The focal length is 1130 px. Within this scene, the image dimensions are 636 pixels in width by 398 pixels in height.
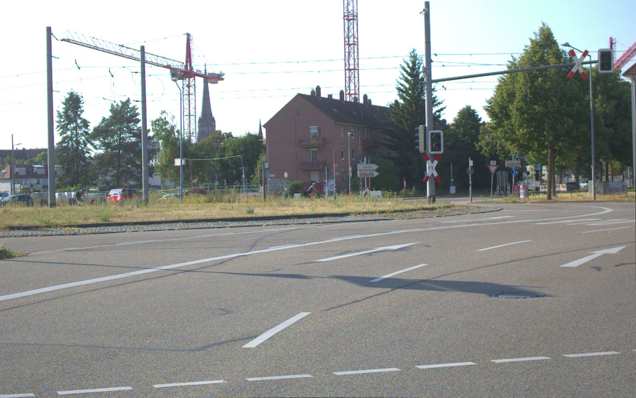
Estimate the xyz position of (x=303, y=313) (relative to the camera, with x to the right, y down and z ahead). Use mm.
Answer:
(-139, 1323, 12784)

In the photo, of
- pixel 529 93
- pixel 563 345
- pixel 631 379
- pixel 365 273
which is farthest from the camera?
pixel 529 93

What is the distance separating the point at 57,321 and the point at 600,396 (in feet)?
20.9

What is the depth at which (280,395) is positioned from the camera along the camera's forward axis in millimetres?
8009

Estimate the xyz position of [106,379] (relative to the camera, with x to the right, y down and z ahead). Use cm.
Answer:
(-160, 139, 865)

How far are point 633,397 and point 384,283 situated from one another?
8334mm

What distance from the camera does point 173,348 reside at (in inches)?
404

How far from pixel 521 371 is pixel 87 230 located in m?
22.0

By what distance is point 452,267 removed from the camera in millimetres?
18665

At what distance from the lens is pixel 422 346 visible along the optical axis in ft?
33.5

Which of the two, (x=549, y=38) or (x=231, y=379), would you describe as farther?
(x=549, y=38)

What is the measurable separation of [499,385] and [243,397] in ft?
6.30

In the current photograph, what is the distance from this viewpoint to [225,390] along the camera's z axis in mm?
8105

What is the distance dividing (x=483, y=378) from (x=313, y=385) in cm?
135

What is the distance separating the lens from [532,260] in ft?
64.3

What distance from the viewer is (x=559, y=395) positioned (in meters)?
7.98

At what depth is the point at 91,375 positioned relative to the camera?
884 centimetres

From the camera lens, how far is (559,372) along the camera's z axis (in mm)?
9062

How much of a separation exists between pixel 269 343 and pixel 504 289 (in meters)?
5.51

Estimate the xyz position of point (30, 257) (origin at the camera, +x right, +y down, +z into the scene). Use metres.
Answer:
(-5.35, 1.17, 21.26)

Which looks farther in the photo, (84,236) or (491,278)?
(84,236)

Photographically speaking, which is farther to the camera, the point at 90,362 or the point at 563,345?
the point at 563,345

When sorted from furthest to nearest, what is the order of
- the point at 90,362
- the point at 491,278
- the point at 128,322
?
the point at 491,278 → the point at 128,322 → the point at 90,362
